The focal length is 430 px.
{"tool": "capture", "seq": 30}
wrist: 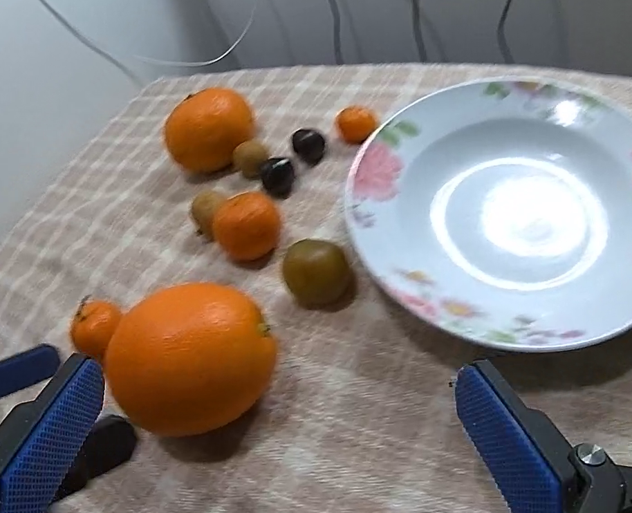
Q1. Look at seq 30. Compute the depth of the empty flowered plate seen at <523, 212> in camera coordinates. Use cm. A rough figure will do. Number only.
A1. 21

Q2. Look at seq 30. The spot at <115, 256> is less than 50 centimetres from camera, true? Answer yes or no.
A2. Yes

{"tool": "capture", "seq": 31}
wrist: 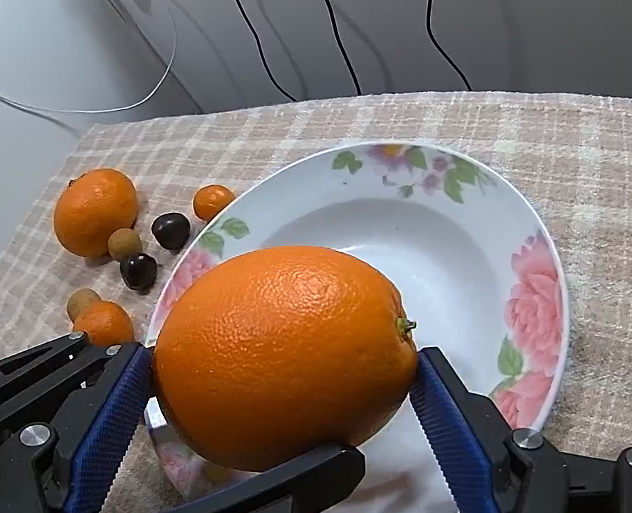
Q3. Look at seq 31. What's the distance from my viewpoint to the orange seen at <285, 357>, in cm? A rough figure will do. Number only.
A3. 9

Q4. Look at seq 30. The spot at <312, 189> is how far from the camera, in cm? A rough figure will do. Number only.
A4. 27

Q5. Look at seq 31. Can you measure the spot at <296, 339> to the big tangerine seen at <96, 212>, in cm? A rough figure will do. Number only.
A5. 24

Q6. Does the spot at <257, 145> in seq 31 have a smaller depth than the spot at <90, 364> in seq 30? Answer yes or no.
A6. No

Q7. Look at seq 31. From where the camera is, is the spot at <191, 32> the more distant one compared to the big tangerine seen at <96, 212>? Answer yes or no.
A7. Yes

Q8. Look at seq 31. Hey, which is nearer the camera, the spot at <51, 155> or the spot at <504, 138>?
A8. spot at <504, 138>

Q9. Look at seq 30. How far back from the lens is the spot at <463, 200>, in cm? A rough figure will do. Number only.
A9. 22

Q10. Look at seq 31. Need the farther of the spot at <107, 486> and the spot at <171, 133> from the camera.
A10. spot at <171, 133>

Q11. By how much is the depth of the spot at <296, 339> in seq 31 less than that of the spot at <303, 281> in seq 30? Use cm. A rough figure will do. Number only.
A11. 11

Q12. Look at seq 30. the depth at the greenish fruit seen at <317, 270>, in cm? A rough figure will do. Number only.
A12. 20

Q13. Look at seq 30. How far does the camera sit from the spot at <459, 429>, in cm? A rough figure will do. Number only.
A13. 15

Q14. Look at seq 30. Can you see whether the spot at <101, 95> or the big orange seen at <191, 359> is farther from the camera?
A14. spot at <101, 95>

